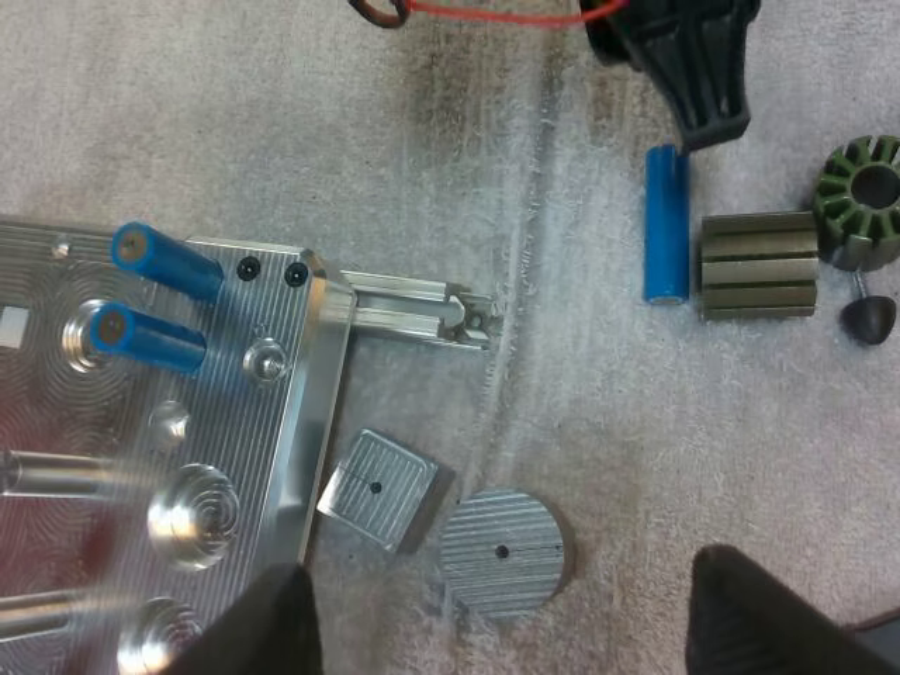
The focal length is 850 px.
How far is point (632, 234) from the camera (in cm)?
36.9
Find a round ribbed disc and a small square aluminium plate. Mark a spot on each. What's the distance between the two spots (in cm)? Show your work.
Round ribbed disc: at (504, 551), depth ≈ 33.1 cm
Small square aluminium plate: at (380, 488), depth ≈ 35.3 cm
Gap across the image ≈ 5.4 cm
Depth gap = 35.3 - 33.1 = 2.2 cm
Straight-line distance = sqrt(gap across the image^2 + depth gap^2) = sqrt(5.4^2 + 2.2^2) = 5.8 cm
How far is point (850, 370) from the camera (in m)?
0.335
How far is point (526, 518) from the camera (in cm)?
33.1
